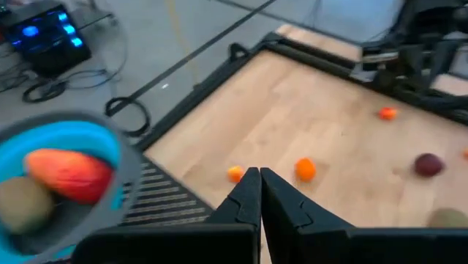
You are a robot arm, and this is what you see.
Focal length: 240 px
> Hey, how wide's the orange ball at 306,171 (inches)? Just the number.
1.5
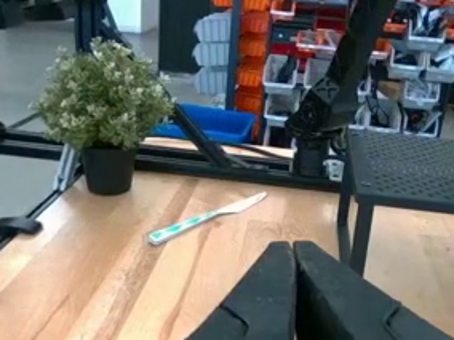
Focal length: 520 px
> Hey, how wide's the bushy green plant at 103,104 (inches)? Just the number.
6.3
